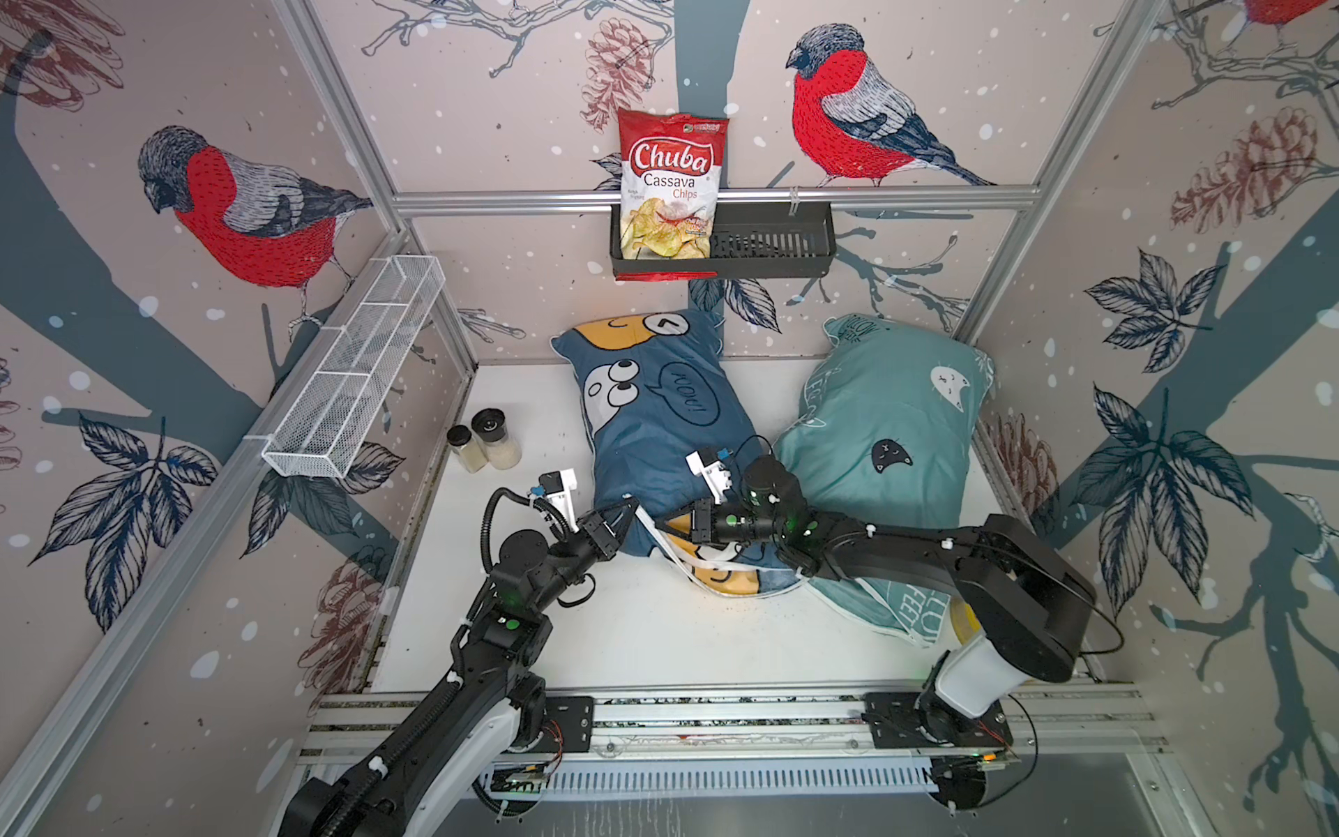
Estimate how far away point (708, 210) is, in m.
0.883
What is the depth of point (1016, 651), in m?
0.466
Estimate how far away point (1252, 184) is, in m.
0.590
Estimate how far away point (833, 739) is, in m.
0.735
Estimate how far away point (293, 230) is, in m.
0.748
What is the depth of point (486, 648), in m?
0.584
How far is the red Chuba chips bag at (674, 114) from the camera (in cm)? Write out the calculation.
Opposite edges: (616, 109), (731, 119)
Physical span ≈ 19.3 cm
Span in the image = √((731 - 616)² + (119 - 109)²) = 115 px
Focal length ≈ 510 px
Distance = focal length × physical span / span in the image = 510 × 19.3 / 115 = 85.6 cm
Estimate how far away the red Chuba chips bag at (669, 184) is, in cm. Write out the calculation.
Opposite edges: (619, 184), (719, 184)
Physical span ≈ 17.1 cm
Span in the image = 719 - 619 = 100 px
Distance = focal length × physical span / span in the image = 510 × 17.1 / 100 = 87.2 cm
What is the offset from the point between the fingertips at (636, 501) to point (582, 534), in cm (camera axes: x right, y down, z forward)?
-6.7, 3.3, -7.0
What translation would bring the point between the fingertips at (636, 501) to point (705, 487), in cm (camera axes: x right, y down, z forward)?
10.4, -2.5, -2.4
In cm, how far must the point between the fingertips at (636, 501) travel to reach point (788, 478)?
24.5
